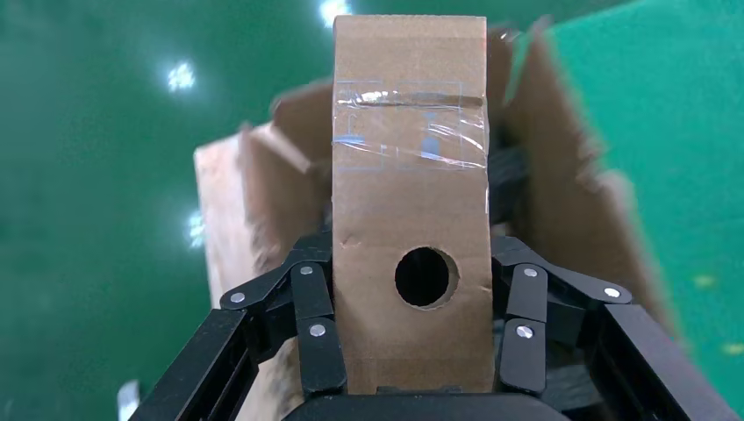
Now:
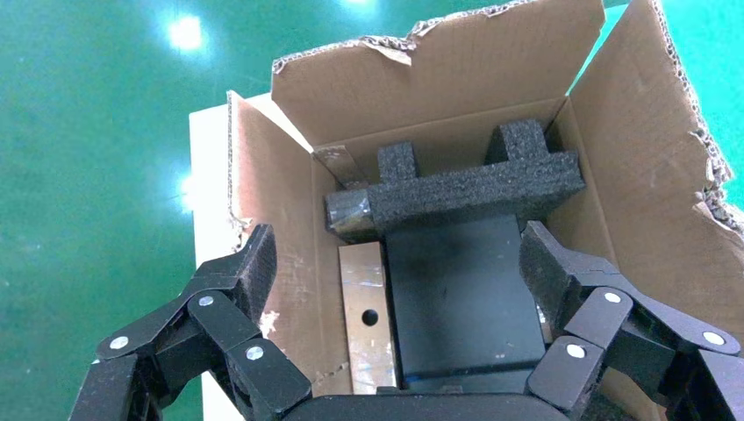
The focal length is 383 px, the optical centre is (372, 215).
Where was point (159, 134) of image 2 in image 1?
[167, 177]
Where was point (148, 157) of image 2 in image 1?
[159, 197]
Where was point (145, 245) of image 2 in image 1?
[161, 272]
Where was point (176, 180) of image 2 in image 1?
[185, 214]
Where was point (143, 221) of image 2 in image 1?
[158, 252]
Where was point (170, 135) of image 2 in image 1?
[177, 176]
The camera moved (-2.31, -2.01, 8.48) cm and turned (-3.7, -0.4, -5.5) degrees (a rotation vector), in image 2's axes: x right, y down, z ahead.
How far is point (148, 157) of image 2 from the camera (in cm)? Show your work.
Same point in image 1: (159, 197)
Lens distortion: small
With the camera's turn undone = (159, 197) rotated by (3.7, 0.4, 5.5) degrees = (165, 152)
Disparity in x = 165 - 148 = 17 px
Pixels from centre = 165 - 372 = -207 px
Depth = (focal length * move right - pixels from centre * move ahead) / disparity = (383 * (-2.31) - (-207) * 8.48) / 17 = (-884.73 - (-1755.36)) / 17 = 870.63 / 17 = 51.2 cm
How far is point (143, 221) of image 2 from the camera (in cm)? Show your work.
Same point in image 1: (158, 252)
Lens distortion: small
With the camera's turn undone = (158, 252) rotated by (3.7, 0.4, 5.5) degrees = (161, 207)
Disparity in x = 161 - 143 = 18 px
Pixels from centre = 161 - 372 = -211 px
Depth = (focal length * move right - pixels from centre * move ahead) / disparity = (383 * (-2.31) - (-211) * 8.48) / 18 = (-884.73 - (-1789.28)) / 18 = 904.55 / 18 = 50.3 cm
